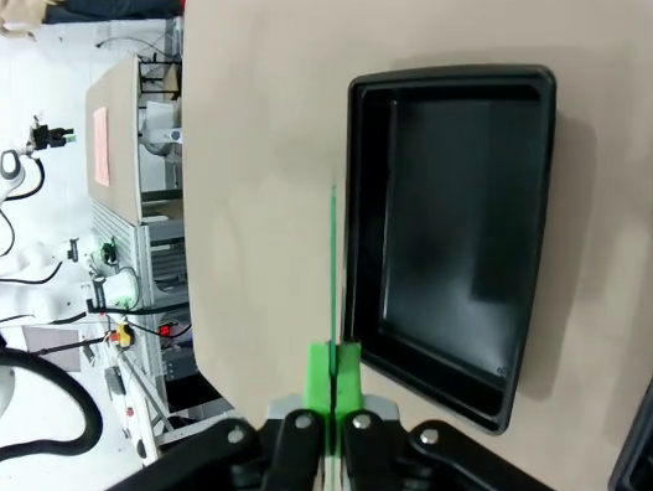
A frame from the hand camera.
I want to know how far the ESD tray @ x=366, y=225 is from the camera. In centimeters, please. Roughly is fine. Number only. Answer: 29
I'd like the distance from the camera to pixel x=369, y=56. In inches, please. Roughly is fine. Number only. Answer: 12
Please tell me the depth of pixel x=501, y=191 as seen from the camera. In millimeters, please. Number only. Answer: 229
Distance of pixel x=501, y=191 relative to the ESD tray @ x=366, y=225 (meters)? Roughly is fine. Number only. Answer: 0.10
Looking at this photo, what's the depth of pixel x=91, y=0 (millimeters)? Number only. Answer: 2076
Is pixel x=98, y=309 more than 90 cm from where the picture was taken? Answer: Yes
